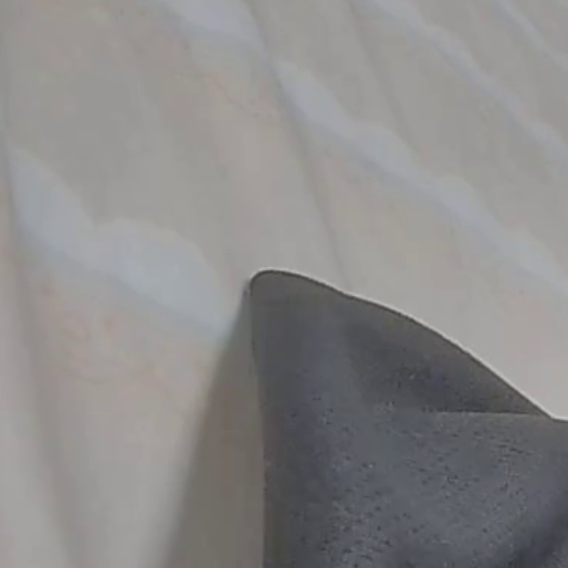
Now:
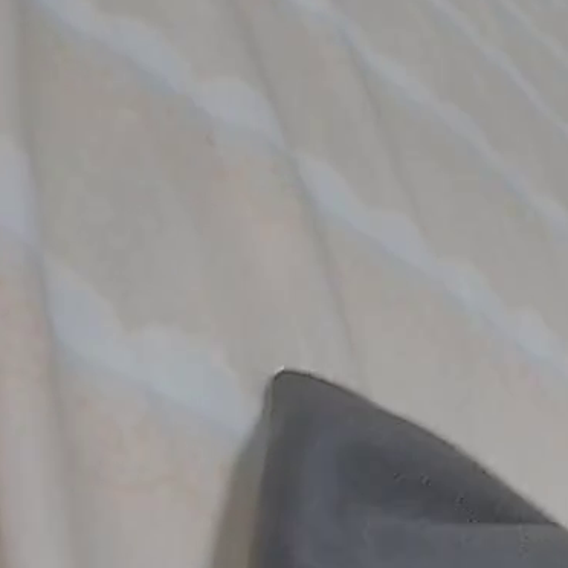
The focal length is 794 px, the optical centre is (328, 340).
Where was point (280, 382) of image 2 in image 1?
[261, 281]
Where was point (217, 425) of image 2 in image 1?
[193, 321]
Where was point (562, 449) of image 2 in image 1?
[560, 366]
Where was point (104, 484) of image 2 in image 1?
[70, 371]
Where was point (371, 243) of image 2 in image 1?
[356, 151]
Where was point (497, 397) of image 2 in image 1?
[490, 310]
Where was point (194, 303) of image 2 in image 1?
[169, 197]
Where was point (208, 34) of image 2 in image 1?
out of view
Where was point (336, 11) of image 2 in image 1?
out of view
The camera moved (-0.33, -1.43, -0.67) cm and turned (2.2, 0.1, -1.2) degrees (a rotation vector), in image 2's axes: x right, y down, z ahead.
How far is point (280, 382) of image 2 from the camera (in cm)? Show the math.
Same point in image 1: (261, 281)
Lens distortion: small
With the camera's turn undone = (261, 281) rotated by (-2.2, -0.1, 1.2) degrees = (261, 310)
Disparity in y = 310 - 382 = -72 px
Pixels from centre = 310 - 340 = -30 px
Depth = (focal length × move down - pixels from centre × move ahead) / disparity = (794 × (-1.43) - (-30) × (-0.67)) / (-72) = (-1135.42 - 20.1) / (-72) = -1155.52 / (-72) = 16.0 cm
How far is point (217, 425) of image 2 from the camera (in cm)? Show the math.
Same point in image 1: (193, 321)
Lens distortion: small
With the camera's turn undone = (193, 321) rotated by (-2.2, -0.1, 1.2) degrees = (192, 349)
Disparity in y = 349 - 425 = -76 px
Pixels from centre = 349 - 340 = 9 px
Depth = (focal length × move down - pixels from centre × move ahead) / disparity = (794 × (-1.43) - 9 × (-0.67)) / (-76) = (-1135.42 - (-6.03)) / (-76) = -1129.39 / (-76) = 14.9 cm
